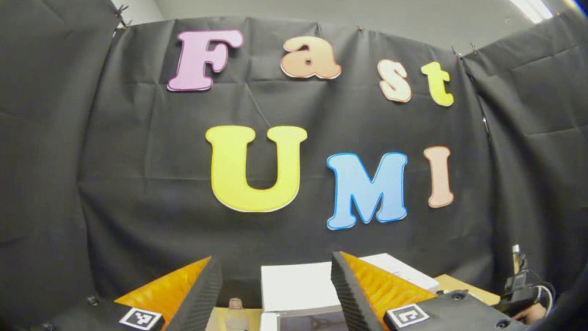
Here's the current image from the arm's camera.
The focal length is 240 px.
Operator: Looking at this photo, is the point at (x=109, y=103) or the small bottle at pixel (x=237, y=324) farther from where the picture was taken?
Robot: the point at (x=109, y=103)
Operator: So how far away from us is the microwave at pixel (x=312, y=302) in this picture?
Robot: 45.0 cm
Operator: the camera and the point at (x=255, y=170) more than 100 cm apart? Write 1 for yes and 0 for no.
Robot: 0
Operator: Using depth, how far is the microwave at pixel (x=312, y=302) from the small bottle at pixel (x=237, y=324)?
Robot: 20.9 cm
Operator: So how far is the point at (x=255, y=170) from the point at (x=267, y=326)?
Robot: 56.2 cm
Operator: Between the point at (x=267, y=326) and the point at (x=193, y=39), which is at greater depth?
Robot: the point at (x=193, y=39)
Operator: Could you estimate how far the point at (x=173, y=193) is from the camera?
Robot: 71.1 cm
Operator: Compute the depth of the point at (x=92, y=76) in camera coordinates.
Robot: 62.1 cm
